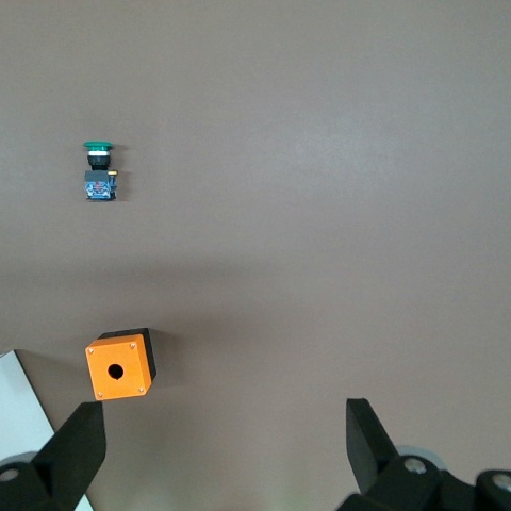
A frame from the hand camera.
How far do I shift left or right to line up with the orange box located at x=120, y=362 in m? Leave out the unit. Use signs: + is right.

-0.166

tcp to the orange box along the approach axis, how far
[m] Leave out the unit.

0.388

